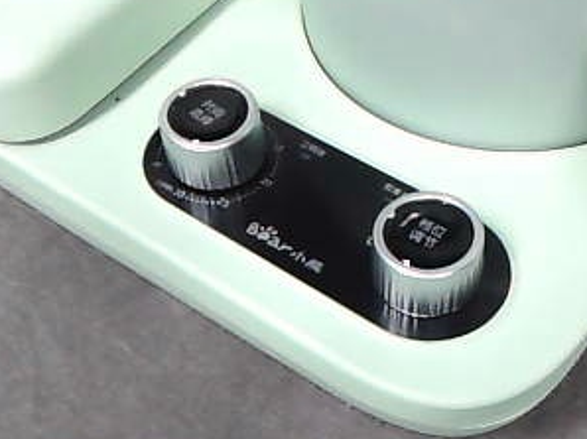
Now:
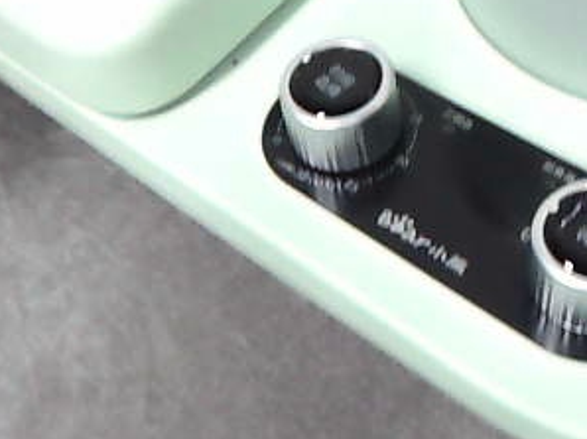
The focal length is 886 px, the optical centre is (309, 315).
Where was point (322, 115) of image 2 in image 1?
[196, 141]
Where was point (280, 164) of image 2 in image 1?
[160, 184]
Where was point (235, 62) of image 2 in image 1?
[117, 99]
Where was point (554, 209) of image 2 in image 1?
[391, 216]
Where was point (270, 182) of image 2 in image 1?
[151, 199]
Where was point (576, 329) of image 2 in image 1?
[412, 313]
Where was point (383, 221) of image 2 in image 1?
[251, 231]
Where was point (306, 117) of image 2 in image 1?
[182, 142]
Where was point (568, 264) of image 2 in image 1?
[404, 261]
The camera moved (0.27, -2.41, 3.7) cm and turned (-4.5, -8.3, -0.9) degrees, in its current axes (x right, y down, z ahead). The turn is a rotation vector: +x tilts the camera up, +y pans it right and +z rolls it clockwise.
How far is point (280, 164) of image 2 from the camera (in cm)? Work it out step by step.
In image 1: (160, 184)
Lens distortion: small
Corrected for the turn = (160, 184) rotated by (4.5, 8.3, 0.9) degrees = (291, 113)
Parallax in y = 113 - 164 = -51 px
Pixels from centre = 113 - 315 = -202 px
Depth = (focal length * move down - pixels from centre * move ahead) / parallax = (886 * (-2.41) - (-202) * 3.7) / (-51) = (-2135.26 - (-747.4)) / (-51) = -1387.86 / (-51) = 27.2 cm
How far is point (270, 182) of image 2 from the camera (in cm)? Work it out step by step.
In image 1: (151, 199)
Lens distortion: small
Corrected for the turn = (151, 199) rotated by (4.5, 8.3, 0.9) degrees = (282, 128)
Parallax in y = 128 - 182 = -54 px
Pixels from centre = 128 - 315 = -187 px
Depth = (focal length * move down - pixels from centre * move ahead) / parallax = (886 * (-2.41) - (-187) * 3.7) / (-54) = (-2135.26 - (-691.9)) / (-54) = -1443.36 / (-54) = 26.7 cm
